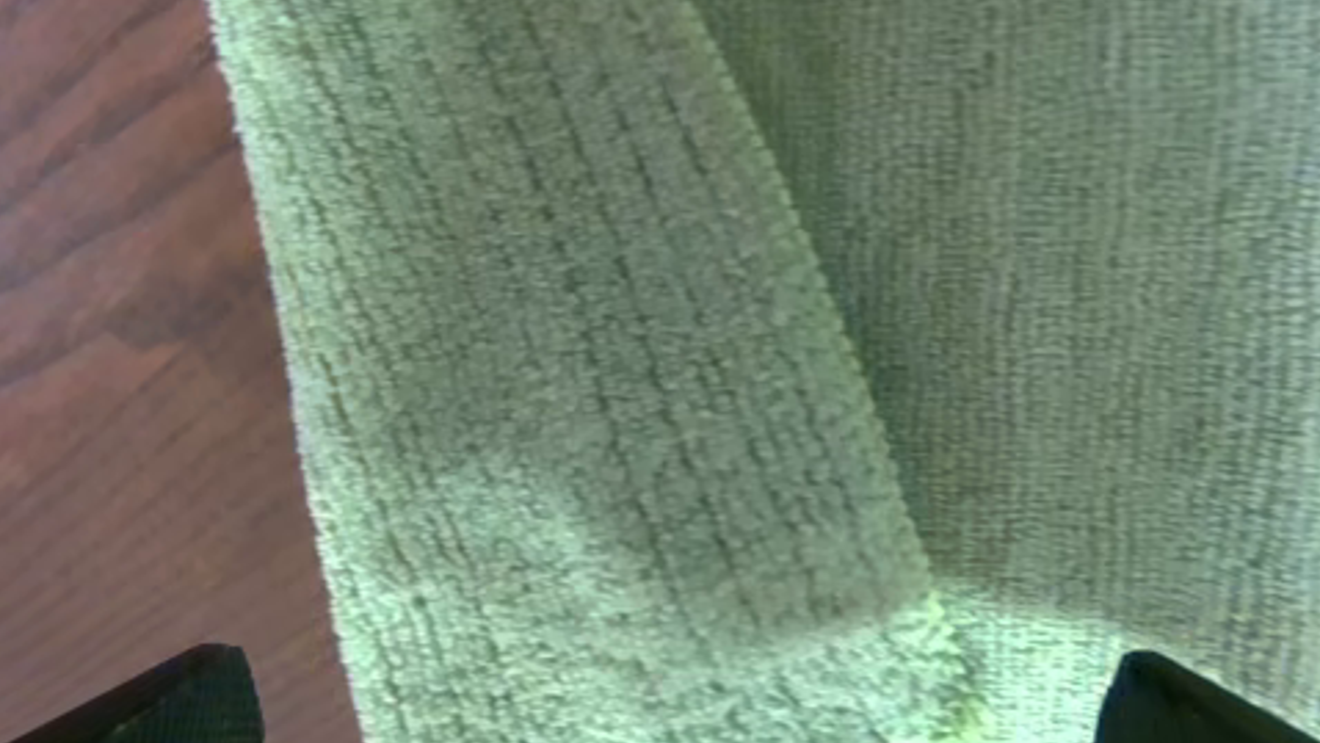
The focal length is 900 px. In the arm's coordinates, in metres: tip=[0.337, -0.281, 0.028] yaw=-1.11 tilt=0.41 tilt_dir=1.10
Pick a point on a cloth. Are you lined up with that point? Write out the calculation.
Cloth: at (1125, 111)
Where the gripper would land: (698, 631)
Gap right in the image ≈ 0.048 m
Gap up in the image ≈ 0.065 m
Image right, in the arm's axes = (cos(yaw), sin(yaw)) = (cos(-1.11), sin(-1.11)) = (0.445, -0.896)
Image up, in the arm's axes = (-sin(yaw), cos(yaw)) = (0.896, 0.445)
Move = gap right · image right + gap up · image up = 0.048 · (0.445, -0.896) + 0.065 · (0.896, 0.445) = (0.080, -0.014) m
New position = tip + move = (0.337, -0.281) + (0.080, -0.014) = (0.417, -0.295) m
Distance to move = √(0.080² + (-0.014)²) = 0.081 m
Lined up (within 0.02 m)? 0.081 ≥ 0.02, so no
